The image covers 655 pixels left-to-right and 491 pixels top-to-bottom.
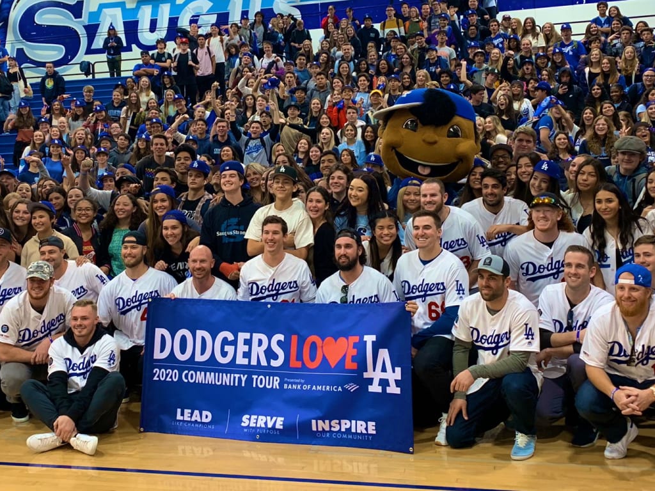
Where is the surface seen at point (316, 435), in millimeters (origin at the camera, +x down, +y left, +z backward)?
(1204, 67, -5445)

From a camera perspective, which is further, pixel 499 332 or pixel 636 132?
pixel 636 132

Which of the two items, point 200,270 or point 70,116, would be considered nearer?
point 200,270

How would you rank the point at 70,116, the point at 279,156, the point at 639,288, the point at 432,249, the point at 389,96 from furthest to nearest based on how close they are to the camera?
the point at 70,116, the point at 389,96, the point at 279,156, the point at 432,249, the point at 639,288

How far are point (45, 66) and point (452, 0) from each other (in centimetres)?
1054

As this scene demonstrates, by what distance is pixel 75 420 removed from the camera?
5584 millimetres

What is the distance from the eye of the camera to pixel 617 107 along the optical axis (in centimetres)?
1098

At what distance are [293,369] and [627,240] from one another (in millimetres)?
2506

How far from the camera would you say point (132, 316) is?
6.41 metres

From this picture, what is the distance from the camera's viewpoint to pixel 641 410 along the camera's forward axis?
4.85m

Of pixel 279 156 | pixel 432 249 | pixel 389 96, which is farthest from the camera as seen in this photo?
pixel 389 96

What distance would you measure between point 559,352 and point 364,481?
1631 mm

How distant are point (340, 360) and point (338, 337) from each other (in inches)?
5.8

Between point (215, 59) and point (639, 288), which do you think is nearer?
point (639, 288)

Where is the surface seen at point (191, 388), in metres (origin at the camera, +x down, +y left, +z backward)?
(0.95, 0.91, -5.73)

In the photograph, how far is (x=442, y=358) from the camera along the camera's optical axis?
5.52 m

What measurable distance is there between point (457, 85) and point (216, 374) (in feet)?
27.3

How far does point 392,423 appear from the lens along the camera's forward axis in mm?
5323

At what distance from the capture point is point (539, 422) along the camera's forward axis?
556 cm

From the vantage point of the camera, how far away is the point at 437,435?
5.51 metres

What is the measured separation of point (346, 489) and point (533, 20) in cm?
1212

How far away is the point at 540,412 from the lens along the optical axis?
18.0 ft

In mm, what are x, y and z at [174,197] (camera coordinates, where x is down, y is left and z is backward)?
(-415, 1330, -7492)
